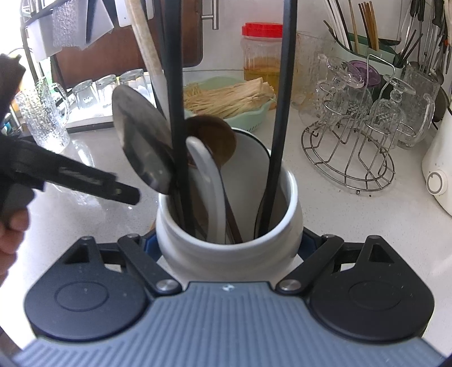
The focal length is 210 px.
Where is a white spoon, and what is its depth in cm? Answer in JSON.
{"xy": [209, 183], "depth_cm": 8.4}
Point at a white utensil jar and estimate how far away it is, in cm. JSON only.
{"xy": [226, 254], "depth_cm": 7.5}
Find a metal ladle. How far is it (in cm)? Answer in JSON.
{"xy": [141, 147], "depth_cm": 7.7}
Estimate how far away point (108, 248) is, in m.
0.076
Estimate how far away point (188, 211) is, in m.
0.090
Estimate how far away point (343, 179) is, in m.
0.264
